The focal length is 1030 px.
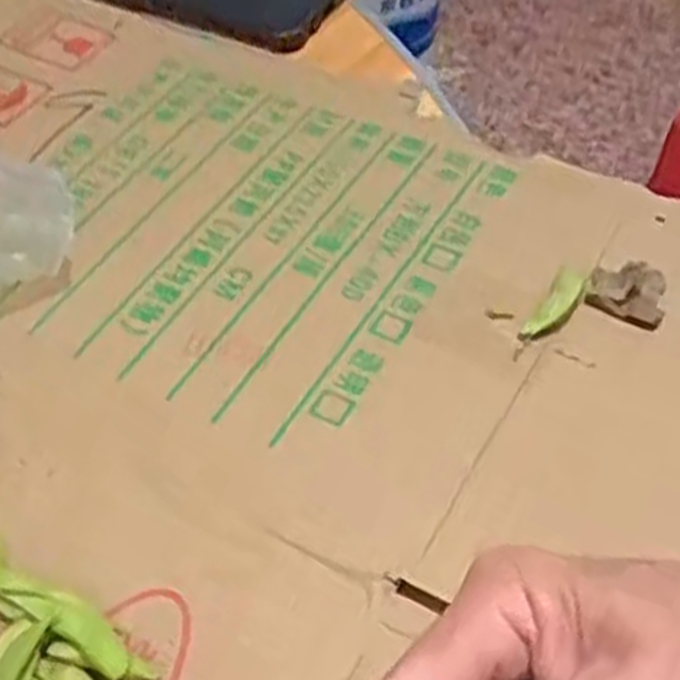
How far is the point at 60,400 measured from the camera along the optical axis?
15.42 inches

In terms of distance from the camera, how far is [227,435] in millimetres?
380

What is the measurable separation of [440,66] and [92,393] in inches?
53.10

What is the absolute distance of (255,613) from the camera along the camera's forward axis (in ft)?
1.103

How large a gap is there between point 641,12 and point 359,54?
132.0 centimetres

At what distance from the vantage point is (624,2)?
1711mm

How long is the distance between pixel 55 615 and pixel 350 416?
12.7cm

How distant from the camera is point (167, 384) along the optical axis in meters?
0.395

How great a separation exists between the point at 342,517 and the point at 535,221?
16.8 centimetres

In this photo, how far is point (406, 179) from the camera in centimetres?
46.8

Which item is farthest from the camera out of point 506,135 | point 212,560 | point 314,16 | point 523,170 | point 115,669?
point 506,135

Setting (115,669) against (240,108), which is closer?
(115,669)

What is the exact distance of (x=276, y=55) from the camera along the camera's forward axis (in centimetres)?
53.1

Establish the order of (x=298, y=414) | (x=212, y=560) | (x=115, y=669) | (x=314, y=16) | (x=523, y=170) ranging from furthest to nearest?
(x=314, y=16) > (x=523, y=170) > (x=298, y=414) > (x=212, y=560) > (x=115, y=669)

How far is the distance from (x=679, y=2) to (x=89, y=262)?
4.975ft

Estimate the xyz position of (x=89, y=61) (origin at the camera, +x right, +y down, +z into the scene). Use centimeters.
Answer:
(-12.9, -14.3, 53.3)

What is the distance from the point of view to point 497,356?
401 mm

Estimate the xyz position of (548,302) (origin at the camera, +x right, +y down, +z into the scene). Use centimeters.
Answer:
(8.3, -1.5, 41.2)

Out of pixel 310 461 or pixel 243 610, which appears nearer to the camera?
pixel 243 610

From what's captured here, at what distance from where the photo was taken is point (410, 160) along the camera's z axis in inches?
18.89

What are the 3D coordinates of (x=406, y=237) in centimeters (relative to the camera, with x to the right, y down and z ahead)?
(2.8, -4.4, 44.3)

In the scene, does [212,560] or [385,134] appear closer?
[212,560]

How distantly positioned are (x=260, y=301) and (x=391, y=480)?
0.101 m
